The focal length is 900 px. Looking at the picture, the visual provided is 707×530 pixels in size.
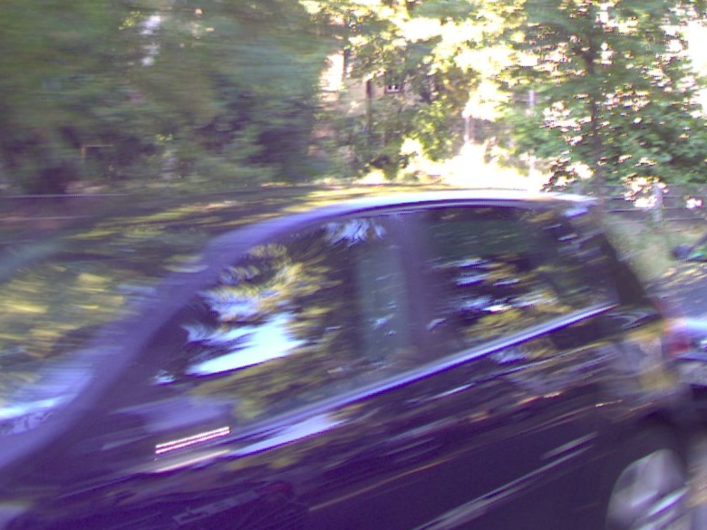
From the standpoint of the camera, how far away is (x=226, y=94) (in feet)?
32.1

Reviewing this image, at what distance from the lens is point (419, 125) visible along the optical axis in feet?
111

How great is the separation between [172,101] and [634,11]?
20.9ft

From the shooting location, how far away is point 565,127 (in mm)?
18452

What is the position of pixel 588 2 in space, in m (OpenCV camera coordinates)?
(2.88, -3.11, 11.01)

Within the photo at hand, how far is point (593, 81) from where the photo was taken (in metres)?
10.2

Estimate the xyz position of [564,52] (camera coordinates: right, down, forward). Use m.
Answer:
(2.41, -2.36, 10.34)

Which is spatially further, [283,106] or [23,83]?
[283,106]

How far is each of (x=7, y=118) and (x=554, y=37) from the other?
6.12m

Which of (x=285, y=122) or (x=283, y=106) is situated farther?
(x=283, y=106)

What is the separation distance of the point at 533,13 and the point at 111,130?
478 cm

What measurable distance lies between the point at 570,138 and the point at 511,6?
7.97 meters

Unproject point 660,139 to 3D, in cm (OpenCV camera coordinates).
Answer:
(632, -253, 1903)

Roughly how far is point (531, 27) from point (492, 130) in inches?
880

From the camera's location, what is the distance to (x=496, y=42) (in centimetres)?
1074

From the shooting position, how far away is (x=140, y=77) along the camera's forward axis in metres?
6.82

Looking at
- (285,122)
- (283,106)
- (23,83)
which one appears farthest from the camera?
(283,106)

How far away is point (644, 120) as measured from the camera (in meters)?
17.5

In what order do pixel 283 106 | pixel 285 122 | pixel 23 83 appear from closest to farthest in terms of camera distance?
pixel 23 83, pixel 285 122, pixel 283 106

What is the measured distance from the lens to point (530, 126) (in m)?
18.3

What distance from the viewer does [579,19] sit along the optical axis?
10765 millimetres

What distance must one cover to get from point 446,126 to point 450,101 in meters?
5.13
